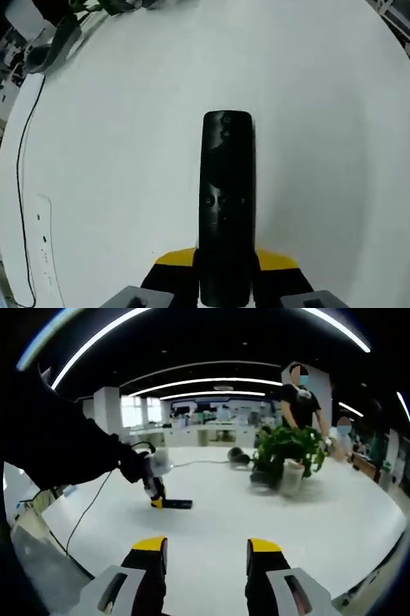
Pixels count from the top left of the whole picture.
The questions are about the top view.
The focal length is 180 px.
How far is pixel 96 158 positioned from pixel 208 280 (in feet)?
0.515

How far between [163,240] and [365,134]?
21.3 cm

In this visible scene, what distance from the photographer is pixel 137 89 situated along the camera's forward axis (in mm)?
175

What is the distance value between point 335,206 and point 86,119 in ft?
0.916

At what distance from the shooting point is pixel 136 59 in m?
0.192

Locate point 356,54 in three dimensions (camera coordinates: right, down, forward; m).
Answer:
(0.197, -0.141, 0.143)

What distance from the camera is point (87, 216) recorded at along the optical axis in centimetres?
15.1

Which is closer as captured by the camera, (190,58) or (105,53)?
(190,58)

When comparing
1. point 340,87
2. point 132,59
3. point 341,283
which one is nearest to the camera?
point 341,283

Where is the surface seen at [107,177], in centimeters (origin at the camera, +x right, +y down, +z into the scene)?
(-9.8, 2.2, 15.6)

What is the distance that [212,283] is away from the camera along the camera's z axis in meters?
0.090

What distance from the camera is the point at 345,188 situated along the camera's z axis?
0.113 m

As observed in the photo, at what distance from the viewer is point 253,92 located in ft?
0.492

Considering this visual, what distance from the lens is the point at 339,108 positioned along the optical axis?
0.131 meters

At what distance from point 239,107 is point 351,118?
11.3 cm

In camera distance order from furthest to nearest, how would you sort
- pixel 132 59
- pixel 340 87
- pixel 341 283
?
pixel 132 59
pixel 340 87
pixel 341 283

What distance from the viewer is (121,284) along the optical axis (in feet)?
0.418

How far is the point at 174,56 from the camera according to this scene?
0.589ft

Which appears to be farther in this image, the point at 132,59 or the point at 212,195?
the point at 132,59

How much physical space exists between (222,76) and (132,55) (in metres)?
0.133

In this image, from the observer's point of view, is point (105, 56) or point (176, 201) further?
point (105, 56)

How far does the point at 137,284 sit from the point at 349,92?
0.290 meters

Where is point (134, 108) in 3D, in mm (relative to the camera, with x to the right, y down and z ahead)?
(-74, -47, 169)
